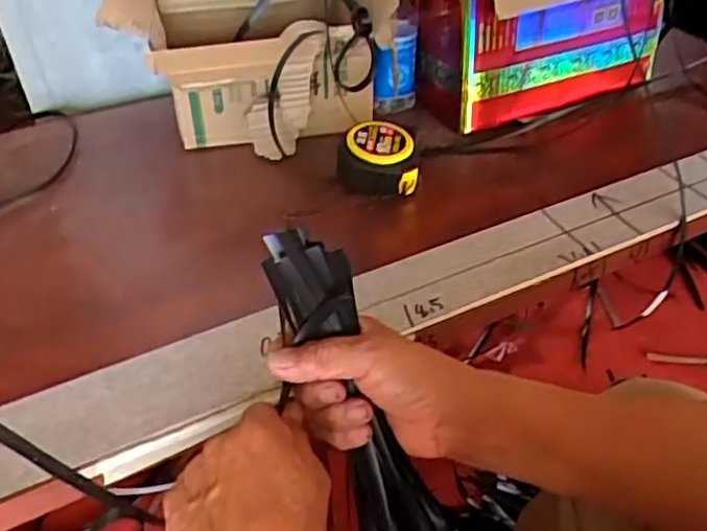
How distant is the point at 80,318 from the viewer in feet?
1.928

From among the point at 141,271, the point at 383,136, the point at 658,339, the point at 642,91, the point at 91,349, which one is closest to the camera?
the point at 91,349

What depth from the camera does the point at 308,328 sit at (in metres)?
0.417

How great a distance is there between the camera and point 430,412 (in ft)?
1.322

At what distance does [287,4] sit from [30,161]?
0.351 meters

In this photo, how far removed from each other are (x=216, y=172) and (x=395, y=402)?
43.2 centimetres

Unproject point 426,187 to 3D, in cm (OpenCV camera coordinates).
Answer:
(7.6, -8.1, 72.6)

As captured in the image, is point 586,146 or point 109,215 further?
point 586,146

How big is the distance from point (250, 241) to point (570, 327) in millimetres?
703

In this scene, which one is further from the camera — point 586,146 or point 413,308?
point 586,146

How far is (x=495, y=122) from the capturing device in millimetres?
817

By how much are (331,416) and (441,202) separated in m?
0.344

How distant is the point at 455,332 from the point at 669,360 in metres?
0.712

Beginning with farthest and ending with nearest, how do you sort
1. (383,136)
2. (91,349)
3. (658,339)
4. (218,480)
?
(658,339) > (383,136) > (91,349) > (218,480)

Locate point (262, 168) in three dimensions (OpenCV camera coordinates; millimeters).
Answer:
(-99, -105, 763)

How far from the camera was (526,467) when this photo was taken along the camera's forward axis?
41.1cm

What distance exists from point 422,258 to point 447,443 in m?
0.256

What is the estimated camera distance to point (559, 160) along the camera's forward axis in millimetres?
781

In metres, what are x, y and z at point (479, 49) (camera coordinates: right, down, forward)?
(0.135, -0.230, 0.748)

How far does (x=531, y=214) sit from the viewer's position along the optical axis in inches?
26.93

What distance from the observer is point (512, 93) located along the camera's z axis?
0.809 m

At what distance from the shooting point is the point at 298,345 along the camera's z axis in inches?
16.47

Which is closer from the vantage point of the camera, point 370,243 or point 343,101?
point 370,243
